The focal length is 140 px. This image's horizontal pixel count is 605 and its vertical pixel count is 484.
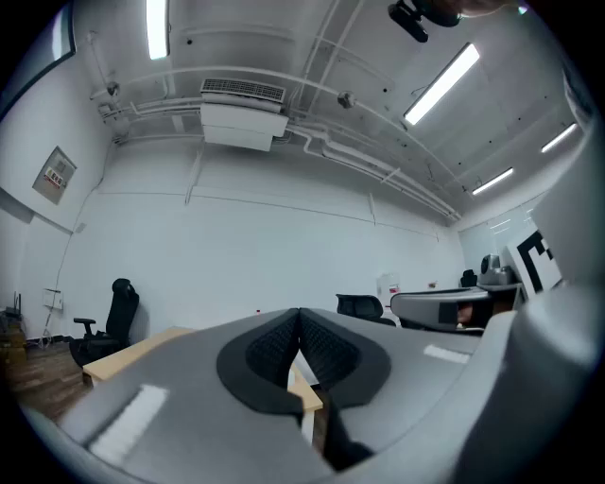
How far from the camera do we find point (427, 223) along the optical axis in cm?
321.2

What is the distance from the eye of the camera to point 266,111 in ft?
4.036

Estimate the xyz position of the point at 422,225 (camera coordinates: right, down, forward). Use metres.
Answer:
(3.105, -0.370, 3.005)

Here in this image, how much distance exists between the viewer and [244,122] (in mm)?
1273

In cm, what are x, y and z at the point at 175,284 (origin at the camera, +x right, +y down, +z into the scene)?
(-118.9, 42.0, 106.5)

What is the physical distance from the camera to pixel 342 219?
6.554ft

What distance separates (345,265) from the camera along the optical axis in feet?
5.836

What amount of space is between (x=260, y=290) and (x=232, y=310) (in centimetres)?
33.4

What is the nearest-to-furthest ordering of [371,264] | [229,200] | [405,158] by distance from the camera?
[229,200] < [371,264] < [405,158]

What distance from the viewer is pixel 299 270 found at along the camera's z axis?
154.3 centimetres

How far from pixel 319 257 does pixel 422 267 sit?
2.512 meters

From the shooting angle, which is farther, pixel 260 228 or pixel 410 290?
pixel 410 290

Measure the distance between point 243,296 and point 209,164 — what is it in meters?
1.663

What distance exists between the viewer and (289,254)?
5.118 feet

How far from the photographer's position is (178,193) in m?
1.292

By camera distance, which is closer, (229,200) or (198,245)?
(198,245)

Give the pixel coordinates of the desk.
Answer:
[143,349]

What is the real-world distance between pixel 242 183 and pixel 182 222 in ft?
2.685
